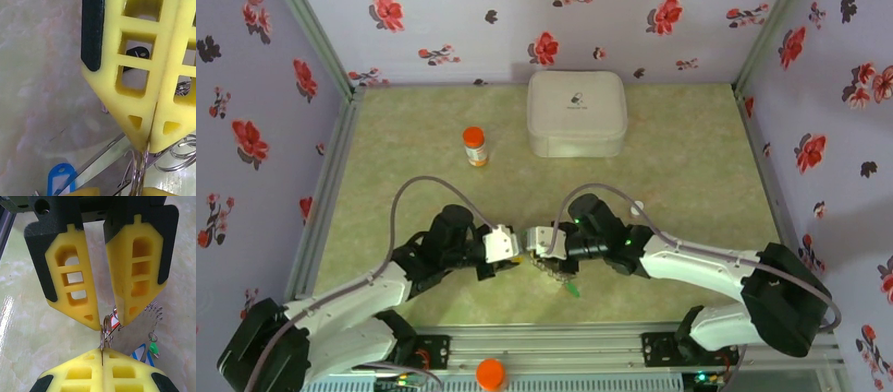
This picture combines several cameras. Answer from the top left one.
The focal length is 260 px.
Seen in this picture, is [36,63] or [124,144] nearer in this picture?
[124,144]

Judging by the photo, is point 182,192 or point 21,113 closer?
point 182,192

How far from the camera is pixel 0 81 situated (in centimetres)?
29.6

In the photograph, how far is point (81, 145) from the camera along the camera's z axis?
226 mm

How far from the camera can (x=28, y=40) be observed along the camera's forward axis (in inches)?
12.58

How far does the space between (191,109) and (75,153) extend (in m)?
0.16

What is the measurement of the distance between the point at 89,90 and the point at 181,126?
0.18 m

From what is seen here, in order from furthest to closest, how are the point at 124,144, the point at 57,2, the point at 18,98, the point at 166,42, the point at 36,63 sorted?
the point at 57,2 > the point at 36,63 > the point at 18,98 > the point at 124,144 > the point at 166,42

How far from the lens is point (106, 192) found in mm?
197

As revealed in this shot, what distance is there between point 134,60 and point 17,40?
0.28 metres

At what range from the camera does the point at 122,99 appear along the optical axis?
8.1cm

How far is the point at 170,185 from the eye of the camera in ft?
0.61

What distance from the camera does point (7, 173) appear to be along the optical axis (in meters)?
0.23

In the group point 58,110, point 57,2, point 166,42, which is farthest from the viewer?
point 57,2

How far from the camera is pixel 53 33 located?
0.31 m

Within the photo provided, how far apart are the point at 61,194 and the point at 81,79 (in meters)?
0.11

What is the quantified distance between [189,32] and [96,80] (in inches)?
1.21

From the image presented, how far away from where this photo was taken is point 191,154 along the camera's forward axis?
0.634 feet

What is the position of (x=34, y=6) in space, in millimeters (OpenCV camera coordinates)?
(-85, -122, 354)

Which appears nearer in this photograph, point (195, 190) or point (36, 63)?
point (195, 190)

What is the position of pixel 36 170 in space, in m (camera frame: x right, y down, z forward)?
(-0.052, 0.063, 0.225)

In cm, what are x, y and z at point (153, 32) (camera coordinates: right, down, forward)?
(1.5, -1.8, 7.0)

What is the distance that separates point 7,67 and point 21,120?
80 mm
